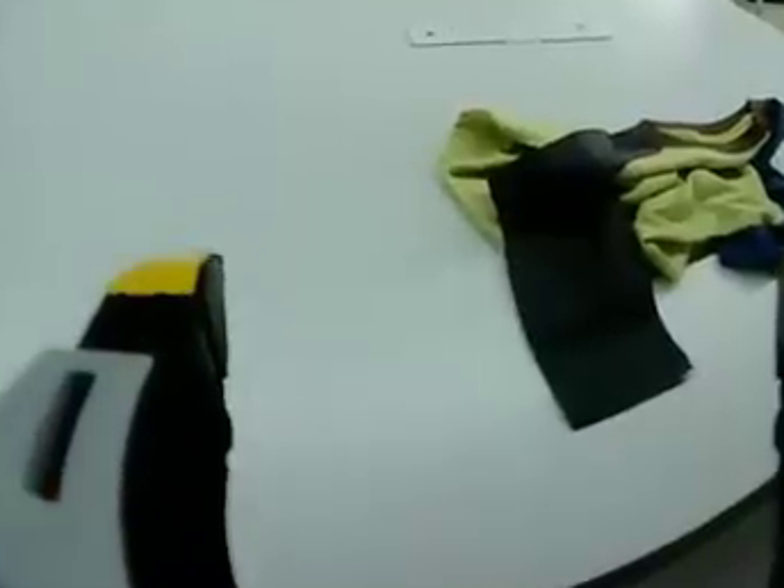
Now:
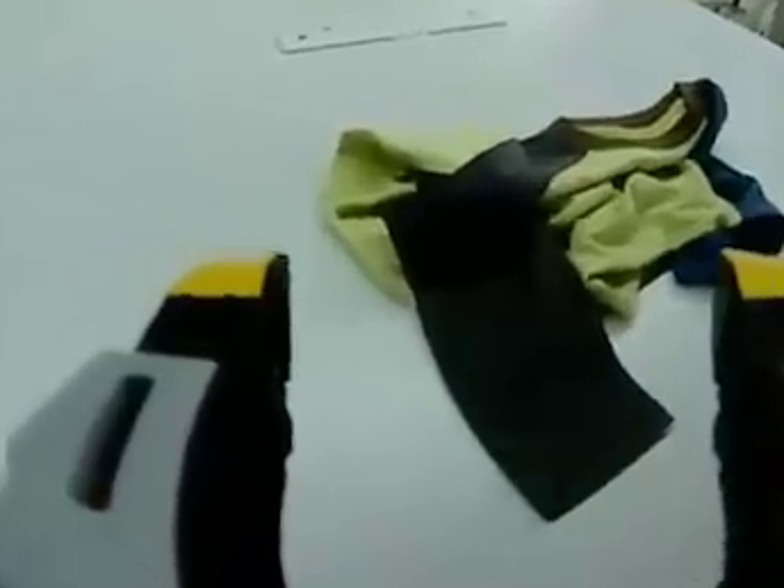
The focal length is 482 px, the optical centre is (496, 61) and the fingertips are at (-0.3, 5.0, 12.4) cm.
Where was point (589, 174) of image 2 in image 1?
[659, 163]
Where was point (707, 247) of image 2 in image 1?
[755, 238]
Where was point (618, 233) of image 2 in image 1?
[676, 212]
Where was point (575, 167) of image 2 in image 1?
[650, 157]
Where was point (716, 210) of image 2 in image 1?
[762, 208]
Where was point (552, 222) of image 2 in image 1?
[624, 198]
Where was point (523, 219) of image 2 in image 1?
[600, 193]
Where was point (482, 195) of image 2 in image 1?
[571, 170]
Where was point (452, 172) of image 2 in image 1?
[542, 146]
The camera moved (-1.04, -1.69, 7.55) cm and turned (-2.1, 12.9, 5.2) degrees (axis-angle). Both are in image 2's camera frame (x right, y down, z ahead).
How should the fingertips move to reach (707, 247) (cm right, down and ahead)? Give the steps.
Match in image 1: (755, 238)
Lens distortion: too large to triangulate
Depth ≈ 29.6 cm
Right of the camera ≈ 14.8 cm
Down from the camera ≈ 13.0 cm
Offset = (right, down, depth) - fingertips = (14.8, 13.0, 29.6) - (-0.3, 5.0, 12.4) = (15.1, 8.0, 17.2) cm
Between the fingers? no
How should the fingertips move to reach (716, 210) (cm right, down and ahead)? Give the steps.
Match in image 1: (762, 208)
Lens distortion: too large to triangulate
Depth ≈ 32.2 cm
Right of the camera ≈ 16.6 cm
Down from the camera ≈ 11.2 cm
Offset = (right, down, depth) - fingertips = (16.6, 11.2, 32.2) - (-0.3, 5.0, 12.4) = (16.9, 6.2, 19.8) cm
Between the fingers? no
